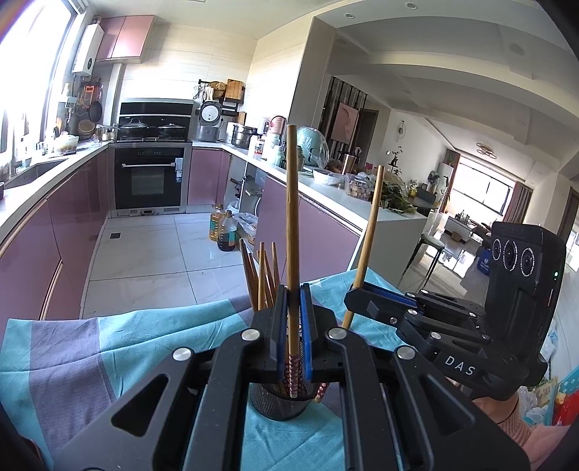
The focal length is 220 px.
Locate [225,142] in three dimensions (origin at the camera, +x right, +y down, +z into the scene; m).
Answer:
(-0.753, -1.037, 2.303)

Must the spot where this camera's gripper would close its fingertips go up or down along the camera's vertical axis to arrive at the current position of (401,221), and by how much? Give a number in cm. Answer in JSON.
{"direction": "up", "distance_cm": 9.1}

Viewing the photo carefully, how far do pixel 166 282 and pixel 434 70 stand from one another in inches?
120.97

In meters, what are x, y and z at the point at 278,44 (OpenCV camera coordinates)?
(-0.141, -2.021, 1.733)

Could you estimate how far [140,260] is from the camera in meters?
1.439

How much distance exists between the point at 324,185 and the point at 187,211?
69.44 inches

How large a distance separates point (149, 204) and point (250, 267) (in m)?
2.346

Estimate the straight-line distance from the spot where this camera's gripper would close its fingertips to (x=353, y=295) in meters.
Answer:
0.050

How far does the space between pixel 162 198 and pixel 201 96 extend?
52.08 inches

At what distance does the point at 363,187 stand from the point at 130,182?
214.4 centimetres

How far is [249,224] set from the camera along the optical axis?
1723 mm

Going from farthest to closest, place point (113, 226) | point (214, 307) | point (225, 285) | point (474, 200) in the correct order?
point (474, 200), point (113, 226), point (225, 285), point (214, 307)

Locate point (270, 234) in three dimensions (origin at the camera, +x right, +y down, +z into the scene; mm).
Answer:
(-133, 2, 1429)

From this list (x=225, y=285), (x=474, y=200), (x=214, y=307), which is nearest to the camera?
(x=214, y=307)

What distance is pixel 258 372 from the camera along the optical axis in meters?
0.065

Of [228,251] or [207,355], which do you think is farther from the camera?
[228,251]

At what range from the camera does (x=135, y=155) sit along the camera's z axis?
5.580 ft

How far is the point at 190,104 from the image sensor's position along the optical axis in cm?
209.8

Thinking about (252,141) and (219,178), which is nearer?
(252,141)

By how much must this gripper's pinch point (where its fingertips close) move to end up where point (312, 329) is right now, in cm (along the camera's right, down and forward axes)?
(0.9, 0.3, -4.8)

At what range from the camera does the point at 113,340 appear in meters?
0.227

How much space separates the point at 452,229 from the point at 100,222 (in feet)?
17.705

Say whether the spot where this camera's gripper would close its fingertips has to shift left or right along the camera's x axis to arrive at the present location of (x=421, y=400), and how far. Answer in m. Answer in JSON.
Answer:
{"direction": "right", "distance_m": 0.037}

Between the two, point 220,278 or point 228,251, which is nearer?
point 220,278

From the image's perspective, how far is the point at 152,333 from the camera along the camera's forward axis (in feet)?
0.892

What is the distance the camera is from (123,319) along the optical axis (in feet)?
0.886

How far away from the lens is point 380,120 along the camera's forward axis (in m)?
3.873
